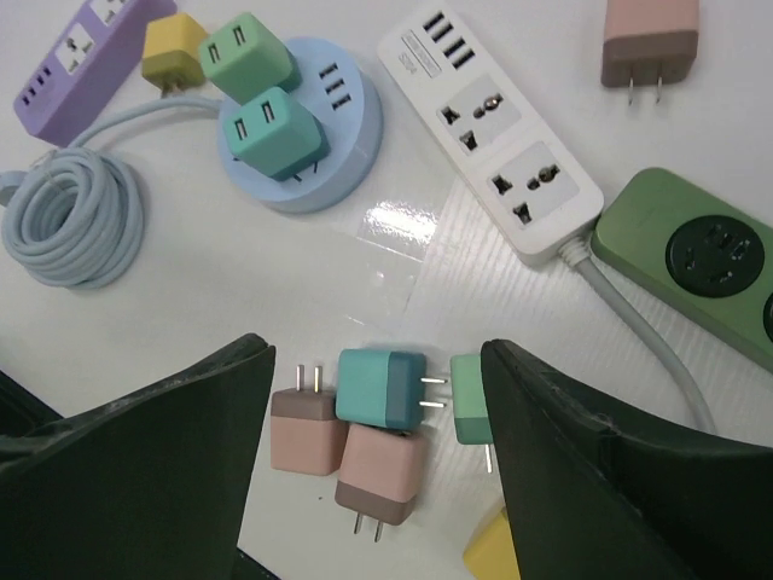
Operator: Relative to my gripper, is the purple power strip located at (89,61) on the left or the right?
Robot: left
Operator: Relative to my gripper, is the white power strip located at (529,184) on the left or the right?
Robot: right
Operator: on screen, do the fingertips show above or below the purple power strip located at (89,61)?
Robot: below
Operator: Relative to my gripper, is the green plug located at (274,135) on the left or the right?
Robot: left
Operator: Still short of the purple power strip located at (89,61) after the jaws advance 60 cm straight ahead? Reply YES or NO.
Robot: NO
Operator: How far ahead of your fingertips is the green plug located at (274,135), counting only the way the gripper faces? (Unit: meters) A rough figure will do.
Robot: 0.13
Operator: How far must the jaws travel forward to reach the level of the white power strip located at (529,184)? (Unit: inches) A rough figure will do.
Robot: 4
